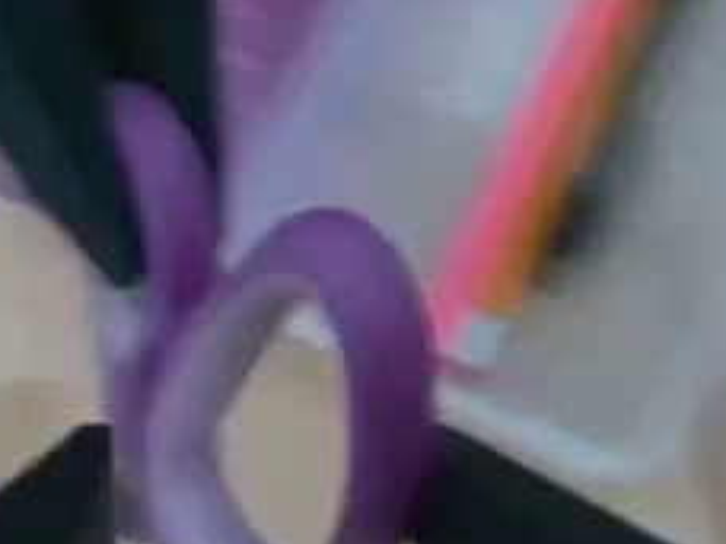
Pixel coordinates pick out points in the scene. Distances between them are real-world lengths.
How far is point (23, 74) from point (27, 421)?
0.237 metres

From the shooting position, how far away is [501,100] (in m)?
0.314

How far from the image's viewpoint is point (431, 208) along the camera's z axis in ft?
1.012

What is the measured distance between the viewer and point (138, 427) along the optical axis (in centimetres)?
13.9

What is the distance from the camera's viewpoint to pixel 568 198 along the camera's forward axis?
0.953ft

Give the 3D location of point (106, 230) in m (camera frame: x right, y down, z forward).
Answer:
(-0.032, -0.005, 0.125)

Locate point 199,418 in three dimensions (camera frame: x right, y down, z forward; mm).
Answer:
(-22, 20, 138)

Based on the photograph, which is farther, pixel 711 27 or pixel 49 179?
pixel 711 27

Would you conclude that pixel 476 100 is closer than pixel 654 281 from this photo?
No

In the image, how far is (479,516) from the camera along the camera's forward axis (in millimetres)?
90

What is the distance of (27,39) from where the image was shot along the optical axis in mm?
122

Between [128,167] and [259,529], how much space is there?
0.187m

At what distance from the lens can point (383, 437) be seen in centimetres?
11.8

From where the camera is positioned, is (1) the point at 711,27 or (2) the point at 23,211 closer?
(1) the point at 711,27

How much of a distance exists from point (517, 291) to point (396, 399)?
0.176m

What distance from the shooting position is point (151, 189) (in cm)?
12.8

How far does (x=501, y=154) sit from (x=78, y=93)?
19.4 centimetres

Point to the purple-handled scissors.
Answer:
(262, 396)
